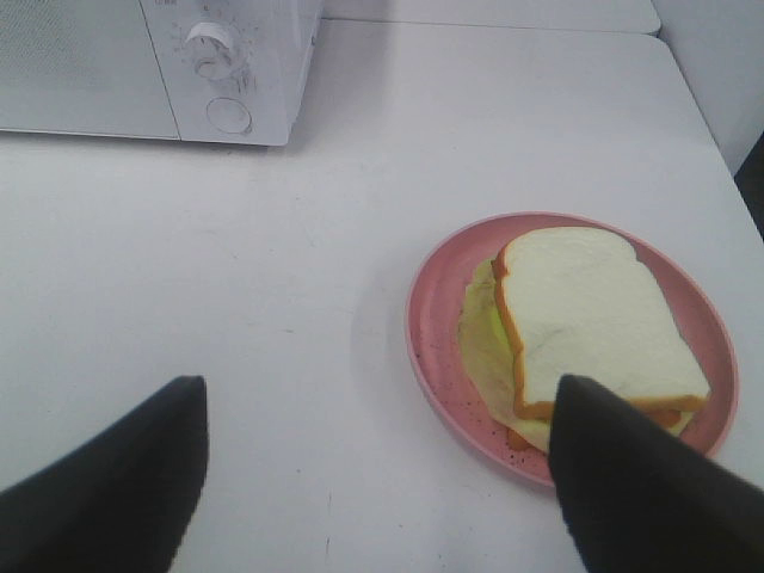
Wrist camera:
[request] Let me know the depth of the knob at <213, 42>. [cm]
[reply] 42.4
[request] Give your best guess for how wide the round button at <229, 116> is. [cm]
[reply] 3.6
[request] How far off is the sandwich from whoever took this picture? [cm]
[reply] 37.7
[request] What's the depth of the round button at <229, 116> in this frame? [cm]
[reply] 49.4
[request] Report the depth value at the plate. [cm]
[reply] 41.9
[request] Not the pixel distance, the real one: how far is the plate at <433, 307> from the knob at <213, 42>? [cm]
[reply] 24.4
